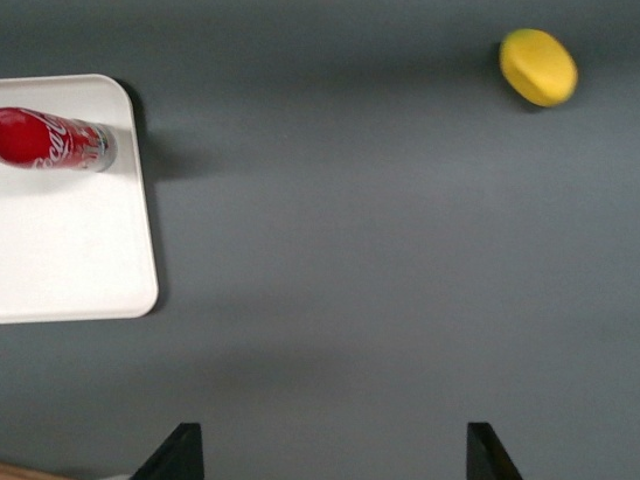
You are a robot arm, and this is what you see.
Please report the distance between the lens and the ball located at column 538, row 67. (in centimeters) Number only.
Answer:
43.1
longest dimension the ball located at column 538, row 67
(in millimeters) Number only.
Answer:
90
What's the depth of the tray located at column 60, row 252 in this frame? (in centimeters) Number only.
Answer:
51.7
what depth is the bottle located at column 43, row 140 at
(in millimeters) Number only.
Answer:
383
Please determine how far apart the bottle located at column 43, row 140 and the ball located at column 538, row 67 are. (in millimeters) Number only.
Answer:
456
